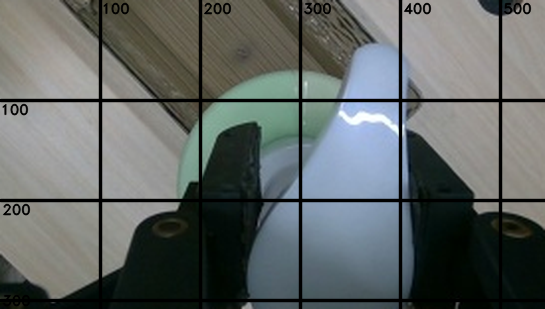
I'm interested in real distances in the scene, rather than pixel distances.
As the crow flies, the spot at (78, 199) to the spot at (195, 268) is 37.7 cm.
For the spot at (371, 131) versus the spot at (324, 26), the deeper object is the spot at (324, 26).
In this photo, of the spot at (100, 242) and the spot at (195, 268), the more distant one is the spot at (100, 242).
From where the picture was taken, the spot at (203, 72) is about 39.4 cm away.
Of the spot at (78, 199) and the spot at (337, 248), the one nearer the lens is the spot at (337, 248).
